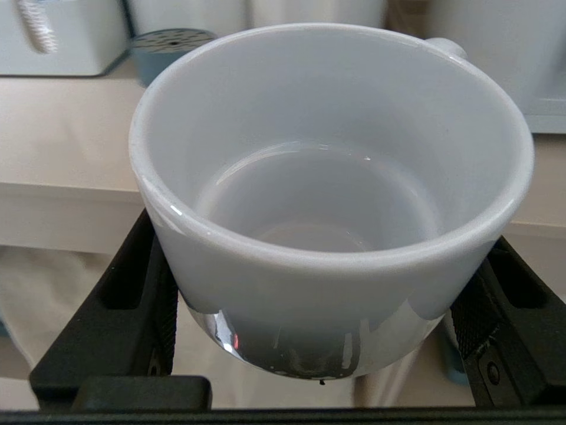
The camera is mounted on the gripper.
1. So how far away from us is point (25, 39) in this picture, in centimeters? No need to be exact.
52cm, roughly.
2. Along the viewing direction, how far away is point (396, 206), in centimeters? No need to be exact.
Estimated at 12cm.
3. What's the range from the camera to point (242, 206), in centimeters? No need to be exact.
That's 12cm.
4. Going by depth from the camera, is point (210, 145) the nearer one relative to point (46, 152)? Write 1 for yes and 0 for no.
1
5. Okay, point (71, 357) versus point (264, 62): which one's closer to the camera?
Should be point (71, 357).
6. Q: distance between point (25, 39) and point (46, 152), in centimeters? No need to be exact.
Best guess: 24cm.
